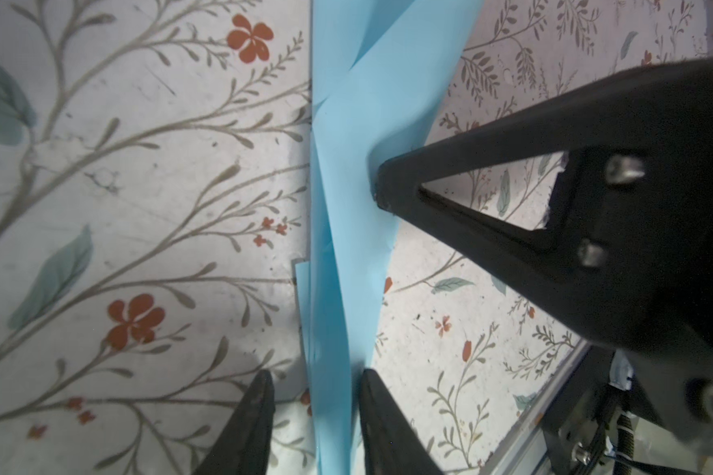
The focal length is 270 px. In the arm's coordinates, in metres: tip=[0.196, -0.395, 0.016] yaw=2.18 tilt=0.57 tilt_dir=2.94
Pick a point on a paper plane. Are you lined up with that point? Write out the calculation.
Paper plane: at (342, 240)
Spot straight below the gripper: (300, 367)
Gap right in the image ≈ 0.016 m
Gap up in the image ≈ 0.046 m
Image right, in the arm's axes = (cos(yaw), sin(yaw)) = (cos(2.18), sin(2.18)) = (-0.572, 0.820)
Image up, in the arm's axes = (-sin(yaw), cos(yaw)) = (-0.820, -0.572)
Move = gap right × image right + gap up × image up = 0.016 × (-0.572, 0.820) + 0.046 × (-0.820, -0.572) = (-0.047, -0.013) m
Target = tip + move = (0.196, -0.395) + (-0.047, -0.013) = (0.149, -0.408) m
Distance to move = √((-0.047)² + (-0.013)²) = 0.049 m
Lined up (within 0.02 m)? 0.049 ≥ 0.02, so no
